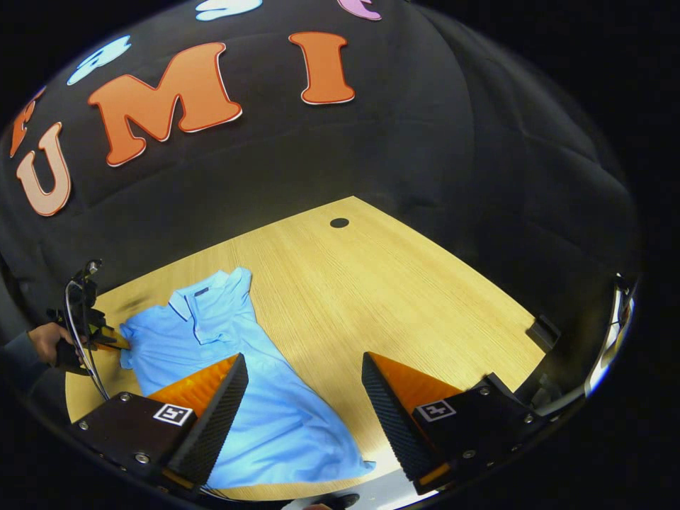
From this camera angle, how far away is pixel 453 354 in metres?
0.267

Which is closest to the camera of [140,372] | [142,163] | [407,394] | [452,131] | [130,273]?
[407,394]

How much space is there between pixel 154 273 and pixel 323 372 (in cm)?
57.3

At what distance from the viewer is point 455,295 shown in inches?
14.12

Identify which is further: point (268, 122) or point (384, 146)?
point (384, 146)

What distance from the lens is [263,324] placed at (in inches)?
13.47

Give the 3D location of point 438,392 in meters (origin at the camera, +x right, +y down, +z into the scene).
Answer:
(0.052, 0.074, 0.084)

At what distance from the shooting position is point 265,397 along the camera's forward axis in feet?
0.737

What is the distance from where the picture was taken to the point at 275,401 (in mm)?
221

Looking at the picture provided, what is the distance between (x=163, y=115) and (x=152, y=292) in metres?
0.495

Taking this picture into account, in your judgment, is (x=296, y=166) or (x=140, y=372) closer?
(x=140, y=372)

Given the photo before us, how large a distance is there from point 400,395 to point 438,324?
0.867 feet

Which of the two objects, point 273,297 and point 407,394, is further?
point 273,297

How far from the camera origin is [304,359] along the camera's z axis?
0.285 meters

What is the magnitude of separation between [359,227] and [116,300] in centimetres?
73.7

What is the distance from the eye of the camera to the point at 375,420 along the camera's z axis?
0.661 feet

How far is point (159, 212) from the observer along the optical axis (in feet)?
1.405

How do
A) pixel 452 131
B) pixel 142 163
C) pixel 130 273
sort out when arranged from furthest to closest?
pixel 452 131, pixel 130 273, pixel 142 163

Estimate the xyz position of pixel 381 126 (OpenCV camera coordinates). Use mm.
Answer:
(138, -417, 555)

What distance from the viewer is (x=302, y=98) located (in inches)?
16.27

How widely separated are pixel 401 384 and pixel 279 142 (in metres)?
0.566

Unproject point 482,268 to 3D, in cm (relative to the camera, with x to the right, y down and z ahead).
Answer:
(57.3, 5.3, 78.0)

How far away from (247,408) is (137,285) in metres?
0.543
